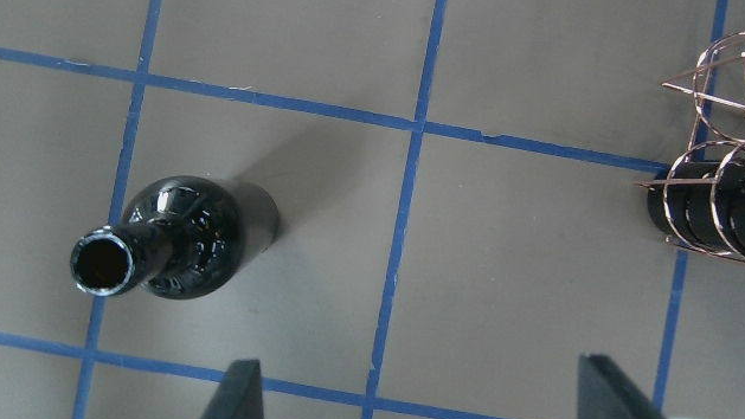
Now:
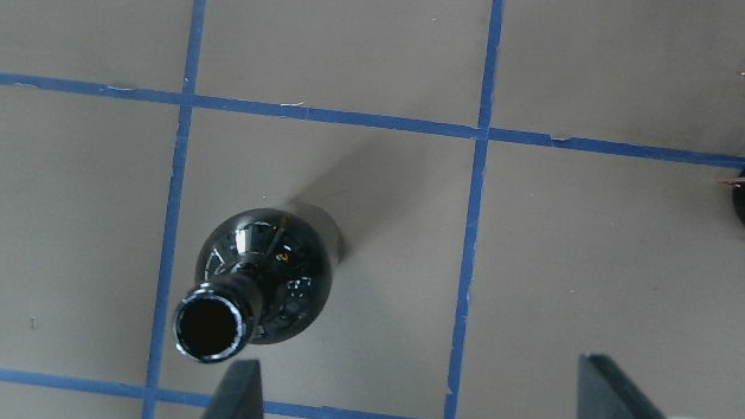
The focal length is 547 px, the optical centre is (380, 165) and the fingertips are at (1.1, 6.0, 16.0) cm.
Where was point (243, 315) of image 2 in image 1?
[135, 257]
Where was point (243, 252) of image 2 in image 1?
[162, 211]
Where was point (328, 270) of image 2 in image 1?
[243, 237]
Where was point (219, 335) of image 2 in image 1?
[113, 273]
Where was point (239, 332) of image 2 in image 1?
[130, 272]
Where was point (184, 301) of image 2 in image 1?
[83, 238]
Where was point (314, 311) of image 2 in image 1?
[227, 272]
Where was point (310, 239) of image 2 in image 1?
[230, 208]
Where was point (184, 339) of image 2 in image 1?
[79, 271]
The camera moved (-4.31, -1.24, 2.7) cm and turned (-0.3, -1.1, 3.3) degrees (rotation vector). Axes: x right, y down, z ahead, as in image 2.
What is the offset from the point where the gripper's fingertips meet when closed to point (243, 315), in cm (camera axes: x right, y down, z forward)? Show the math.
In image 1: (135, 257)
Lens distortion: small
Corrected for the turn = (135, 257) rotated by (0.3, 1.1, -3.3) degrees = (153, 267)
Shift in x = 153 - 243 = -90 px
Pixels from centre = 153 - 380 = -227 px
Depth = (focal length · move right - pixels from centre · move ahead) / shift = (547 · (-4.31) - (-227) · 2.7) / (-90) = (-2357.57 - (-612.9)) / (-90) = -1744.67 / (-90) = 19.4 cm
Right of the camera = (x - centre x) · depth / focal length = (243 - 380) · 19.4 / 547 = -4.9 cm
Down from the camera = (y - centre y) · depth / focal length = (315 - 165) · 19.4 / 547 = 5.3 cm
From the fingertips = (right, down, depth) - fingertips = (-4.9, 5.3, 19.4) - (1.1, 6.0, 16.0) = (-6.0, -0.7, 3.4) cm
Between the fingers? no
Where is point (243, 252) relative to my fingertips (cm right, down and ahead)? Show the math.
In image 1: (162, 211)
Lens distortion: small
Corrected for the turn = (162, 211) rotated by (0.3, 1.1, -3.3) degrees = (177, 220)
Shift in x = 177 - 243 = -66 px
Pixels from centre = 177 - 380 = -203 px
Depth = (focal length · move right - pixels from centre · move ahead) / shift = (547 · (-4.31) - (-203) · 2.7) / (-66) = (-2357.57 - (-548.1)) / (-66) = -1809.47 / (-66) = 27.4 cm
Right of the camera = (x - centre x) · depth / focal length = (243 - 380) · 27.4 / 547 = -6.9 cm
Down from the camera = (y - centre y) · depth / focal length = (252 - 165) · 27.4 / 547 = 4.4 cm
From the fingertips = (right, down, depth) - fingertips = (-6.9, 4.4, 27.4) - (1.1, 6.0, 16.0) = (-8.0, -1.6, 11.4) cm
Between the fingers? no
